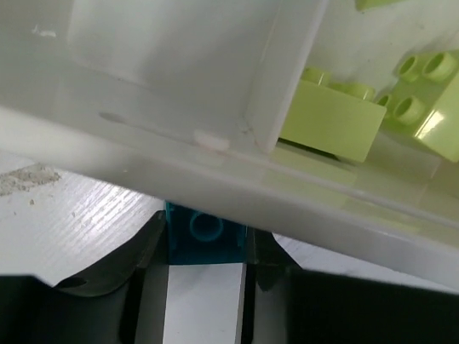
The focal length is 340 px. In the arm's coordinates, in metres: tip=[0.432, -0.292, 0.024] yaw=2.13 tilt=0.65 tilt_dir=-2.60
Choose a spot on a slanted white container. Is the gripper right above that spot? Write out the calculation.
Slanted white container: at (152, 86)
Spot straight below the gripper: (197, 219)
Gap right in the image ~ -0.018 m
Gap up in the image ~ 0.057 m
Image right, in the arm's axes = (cos(yaw), sin(yaw)) = (cos(2.13), sin(2.13)) = (-0.531, 0.848)
Image up, in the arm's axes = (-sin(yaw), cos(yaw)) = (-0.848, -0.531)
Move = gap right * image right + gap up * image up = -0.018 * (-0.531, 0.848) + 0.057 * (-0.848, -0.531) = (-0.039, -0.046) m
Target = tip + move = (0.432, -0.292) + (-0.039, -0.046) = (0.393, -0.338) m
Distance to move = sqrt((-0.039)**2 + (-0.046)**2) = 0.060 m
Lined up (within 0.02 m)? 0.060 >= 0.02, so no
